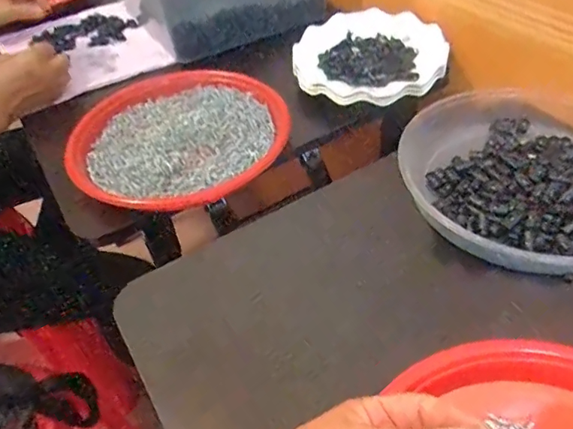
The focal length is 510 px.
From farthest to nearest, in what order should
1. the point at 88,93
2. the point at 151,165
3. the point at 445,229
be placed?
1. the point at 88,93
2. the point at 151,165
3. the point at 445,229

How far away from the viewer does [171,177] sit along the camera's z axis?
53.1cm

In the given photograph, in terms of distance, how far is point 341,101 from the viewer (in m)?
0.588

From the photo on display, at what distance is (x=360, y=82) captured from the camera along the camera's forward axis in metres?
0.607

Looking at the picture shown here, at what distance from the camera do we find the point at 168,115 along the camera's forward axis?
61.9cm

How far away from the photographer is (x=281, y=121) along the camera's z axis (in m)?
0.561

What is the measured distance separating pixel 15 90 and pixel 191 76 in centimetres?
22.5

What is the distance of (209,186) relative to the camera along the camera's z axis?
511mm

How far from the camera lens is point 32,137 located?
66.0 cm

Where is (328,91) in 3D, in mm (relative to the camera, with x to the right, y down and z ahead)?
(49, -145, 595)

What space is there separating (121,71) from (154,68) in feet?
0.159

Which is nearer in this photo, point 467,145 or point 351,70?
point 467,145

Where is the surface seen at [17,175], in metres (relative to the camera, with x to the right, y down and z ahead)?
(-0.344, -0.051, 0.648)

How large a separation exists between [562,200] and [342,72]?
0.305 metres

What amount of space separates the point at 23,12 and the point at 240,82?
49.7cm

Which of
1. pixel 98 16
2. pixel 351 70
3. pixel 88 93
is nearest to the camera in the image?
pixel 351 70

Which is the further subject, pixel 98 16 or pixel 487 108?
pixel 98 16

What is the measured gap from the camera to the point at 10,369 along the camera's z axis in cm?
66.7

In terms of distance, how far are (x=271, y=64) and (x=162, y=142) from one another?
295 millimetres

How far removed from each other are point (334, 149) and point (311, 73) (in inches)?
3.99

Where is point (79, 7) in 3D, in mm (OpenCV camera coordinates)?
(-356, -357, 871)

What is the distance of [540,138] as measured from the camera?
525 millimetres
